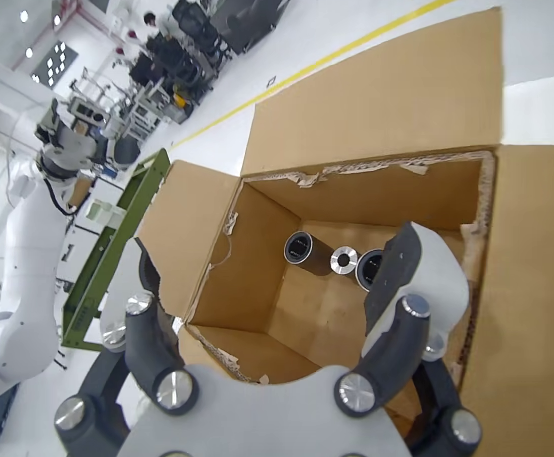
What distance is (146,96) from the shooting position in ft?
12.22

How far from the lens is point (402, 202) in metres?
0.26

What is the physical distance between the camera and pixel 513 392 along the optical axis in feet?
0.36

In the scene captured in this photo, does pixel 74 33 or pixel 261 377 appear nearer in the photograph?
pixel 261 377

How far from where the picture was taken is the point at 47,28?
451.5 cm

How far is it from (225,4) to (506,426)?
424.4 centimetres

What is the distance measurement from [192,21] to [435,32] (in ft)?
13.83

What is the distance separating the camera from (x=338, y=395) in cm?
5.5

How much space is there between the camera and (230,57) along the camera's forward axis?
3943 millimetres

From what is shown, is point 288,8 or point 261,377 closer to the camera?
point 261,377

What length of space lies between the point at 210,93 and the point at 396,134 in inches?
175.16

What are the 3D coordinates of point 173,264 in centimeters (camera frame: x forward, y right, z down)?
(34.7, -15.2, 5.1)

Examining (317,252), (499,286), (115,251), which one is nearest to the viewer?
(499,286)

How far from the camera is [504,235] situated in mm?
134

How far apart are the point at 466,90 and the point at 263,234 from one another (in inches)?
12.14

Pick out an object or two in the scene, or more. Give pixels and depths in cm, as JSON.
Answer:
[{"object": "silver collar", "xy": [344, 260], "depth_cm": 32.5}, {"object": "dark cylinder", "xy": [298, 249], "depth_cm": 37.1}]

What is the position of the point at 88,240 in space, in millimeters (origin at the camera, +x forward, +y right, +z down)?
(1457, -1187, 72)

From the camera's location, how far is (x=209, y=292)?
13.44 inches
